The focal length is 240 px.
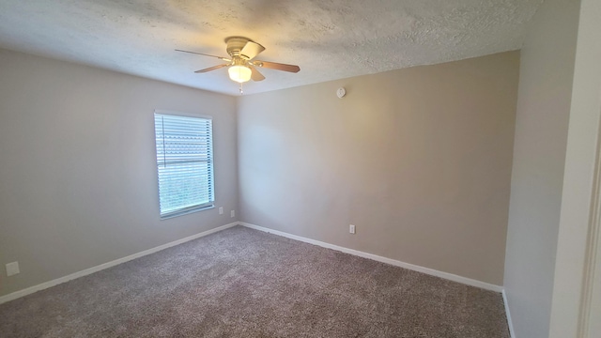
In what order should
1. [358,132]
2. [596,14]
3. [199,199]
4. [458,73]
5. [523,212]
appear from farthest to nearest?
[199,199] > [358,132] > [458,73] > [523,212] > [596,14]

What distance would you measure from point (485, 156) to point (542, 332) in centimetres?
161

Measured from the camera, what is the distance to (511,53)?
219cm

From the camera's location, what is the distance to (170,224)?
139 inches

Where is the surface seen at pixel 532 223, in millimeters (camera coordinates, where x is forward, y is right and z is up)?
(1471, 1430, -338)

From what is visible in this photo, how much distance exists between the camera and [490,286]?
242 centimetres

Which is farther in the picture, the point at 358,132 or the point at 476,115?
the point at 358,132

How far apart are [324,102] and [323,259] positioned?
2.12 meters

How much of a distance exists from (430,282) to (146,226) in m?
3.61

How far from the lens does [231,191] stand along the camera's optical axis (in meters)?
4.39

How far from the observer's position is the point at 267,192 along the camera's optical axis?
13.4 ft

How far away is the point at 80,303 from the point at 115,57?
2.41m

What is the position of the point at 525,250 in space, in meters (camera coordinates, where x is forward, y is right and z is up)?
(1.60, 1.51, -0.54)

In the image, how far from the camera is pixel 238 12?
1.63 meters

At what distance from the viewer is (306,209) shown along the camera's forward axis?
3662mm

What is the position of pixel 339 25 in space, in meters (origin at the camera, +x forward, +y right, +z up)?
(1.80, 0.29, 1.08)

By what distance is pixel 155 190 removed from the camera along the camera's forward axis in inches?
132

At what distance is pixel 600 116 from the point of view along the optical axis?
452mm

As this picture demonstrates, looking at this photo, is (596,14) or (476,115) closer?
(596,14)

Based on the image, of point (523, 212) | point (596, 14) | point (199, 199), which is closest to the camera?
point (596, 14)

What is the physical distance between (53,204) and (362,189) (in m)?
3.46

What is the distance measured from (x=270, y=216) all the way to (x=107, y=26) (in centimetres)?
310

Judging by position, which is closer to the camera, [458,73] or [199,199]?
[458,73]
